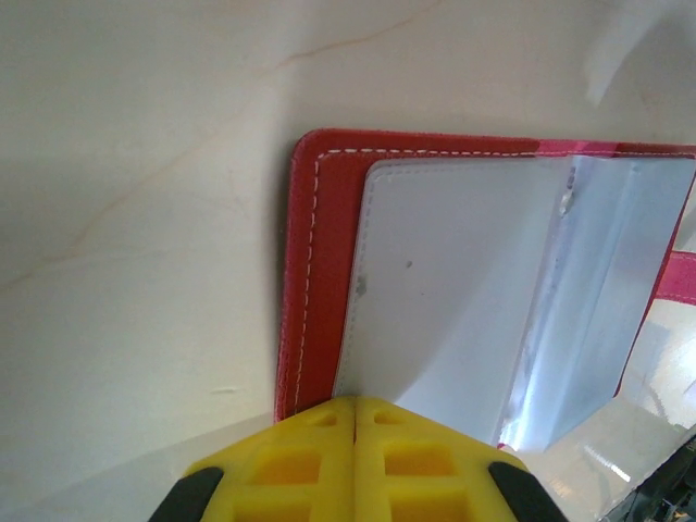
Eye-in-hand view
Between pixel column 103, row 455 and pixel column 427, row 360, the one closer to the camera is pixel column 103, row 455.
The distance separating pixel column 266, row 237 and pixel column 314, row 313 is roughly 0.7 inches.
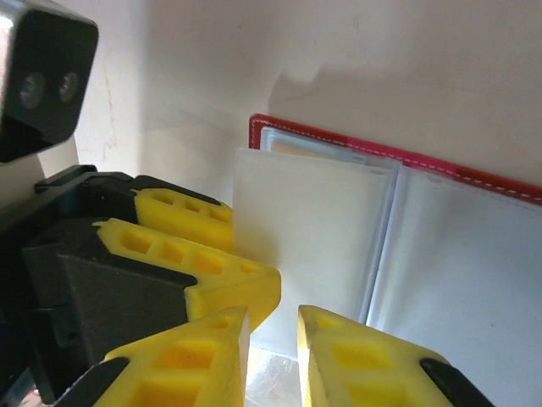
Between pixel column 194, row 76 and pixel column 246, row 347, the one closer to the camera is pixel column 246, row 347.
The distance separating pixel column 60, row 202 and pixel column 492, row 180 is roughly 5.6 inches.
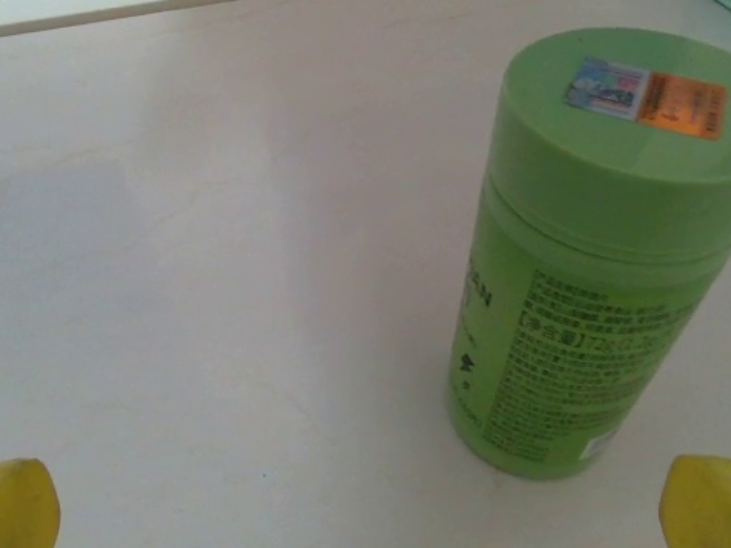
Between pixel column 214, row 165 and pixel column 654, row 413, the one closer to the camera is pixel column 654, row 413.
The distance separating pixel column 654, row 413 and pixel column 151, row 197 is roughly 7.9 inches.
